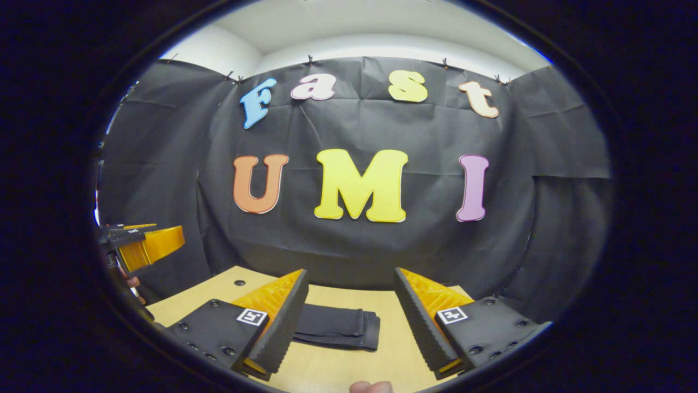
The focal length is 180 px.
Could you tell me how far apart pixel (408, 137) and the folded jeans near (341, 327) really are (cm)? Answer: Approx. 84.7 centimeters.
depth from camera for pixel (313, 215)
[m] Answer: Approx. 0.735 meters.
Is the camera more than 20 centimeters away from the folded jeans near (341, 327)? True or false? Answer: True.
